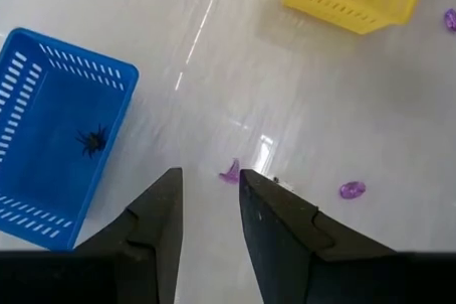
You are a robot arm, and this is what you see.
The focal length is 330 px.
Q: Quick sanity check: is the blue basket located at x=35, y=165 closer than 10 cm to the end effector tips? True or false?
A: false
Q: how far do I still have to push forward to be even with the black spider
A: 18.5 cm
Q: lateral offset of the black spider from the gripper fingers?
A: 9.5 cm left
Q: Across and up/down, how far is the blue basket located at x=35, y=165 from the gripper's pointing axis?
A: 14.8 cm left / 8.2 cm down
